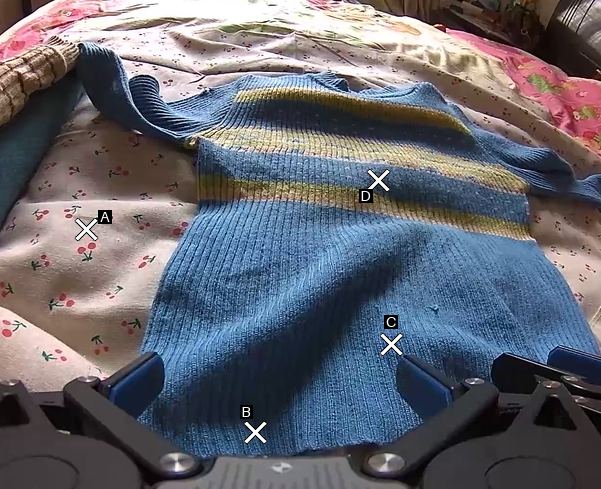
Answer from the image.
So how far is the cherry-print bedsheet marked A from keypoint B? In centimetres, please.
18.2cm
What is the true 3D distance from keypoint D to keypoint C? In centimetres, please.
16.1cm
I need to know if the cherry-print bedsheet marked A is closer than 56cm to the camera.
yes
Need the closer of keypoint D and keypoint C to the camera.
keypoint C
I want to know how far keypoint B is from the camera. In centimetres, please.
15.9cm
